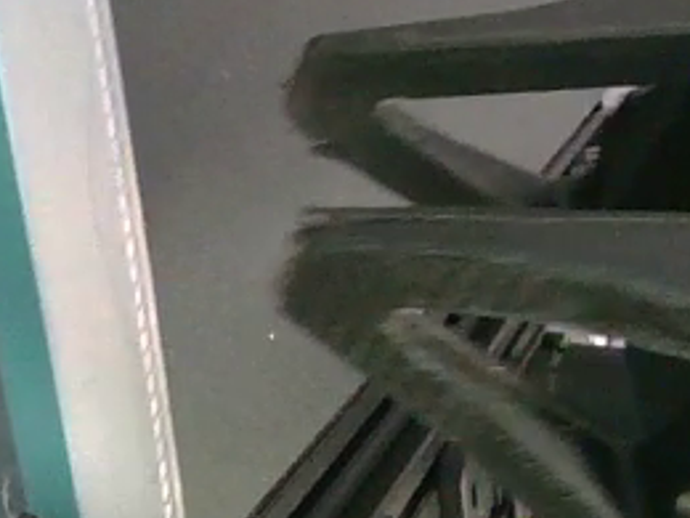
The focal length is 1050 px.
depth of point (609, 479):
0.153 metres
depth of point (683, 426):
0.150 metres
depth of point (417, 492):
0.351 metres
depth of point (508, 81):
0.165 metres
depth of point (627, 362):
0.168 metres
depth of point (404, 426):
0.347 metres
